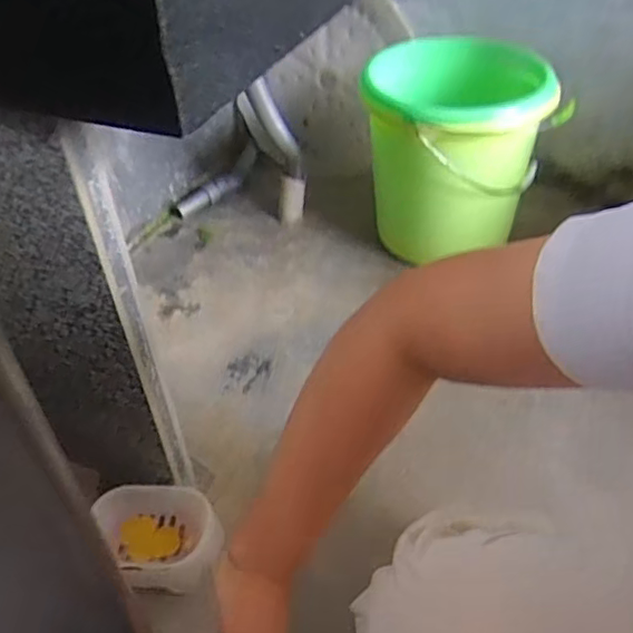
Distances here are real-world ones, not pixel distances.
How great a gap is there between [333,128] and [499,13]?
0.420 meters

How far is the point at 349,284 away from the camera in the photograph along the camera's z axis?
1166 mm

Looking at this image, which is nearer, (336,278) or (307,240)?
(336,278)

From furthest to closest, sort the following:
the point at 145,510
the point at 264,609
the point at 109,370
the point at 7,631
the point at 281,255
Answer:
the point at 281,255
the point at 145,510
the point at 109,370
the point at 264,609
the point at 7,631

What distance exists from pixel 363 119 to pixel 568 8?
46.2cm

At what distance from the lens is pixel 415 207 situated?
3.695ft

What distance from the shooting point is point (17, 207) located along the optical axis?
590 mm

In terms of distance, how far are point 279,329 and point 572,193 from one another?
778 millimetres

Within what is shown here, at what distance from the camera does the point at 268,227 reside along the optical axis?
133.3 centimetres

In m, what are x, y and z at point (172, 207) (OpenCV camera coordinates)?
(-0.305, -0.230, 1.366)

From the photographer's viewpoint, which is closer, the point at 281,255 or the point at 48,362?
the point at 48,362

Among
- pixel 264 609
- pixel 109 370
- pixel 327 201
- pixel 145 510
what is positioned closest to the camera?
pixel 264 609

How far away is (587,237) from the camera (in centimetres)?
33.1

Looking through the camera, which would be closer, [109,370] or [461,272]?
[461,272]

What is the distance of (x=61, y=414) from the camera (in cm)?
79.4

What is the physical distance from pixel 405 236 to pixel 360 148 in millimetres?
458

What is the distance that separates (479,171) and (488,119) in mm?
88

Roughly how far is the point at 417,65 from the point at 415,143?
0.217m

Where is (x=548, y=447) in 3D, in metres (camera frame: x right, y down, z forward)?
(0.314, 0.177, 0.872)

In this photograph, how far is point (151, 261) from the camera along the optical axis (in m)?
1.252

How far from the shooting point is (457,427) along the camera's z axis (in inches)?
34.98

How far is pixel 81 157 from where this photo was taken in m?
0.531

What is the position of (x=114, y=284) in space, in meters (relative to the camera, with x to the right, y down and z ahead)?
(-0.192, -0.030, 0.614)
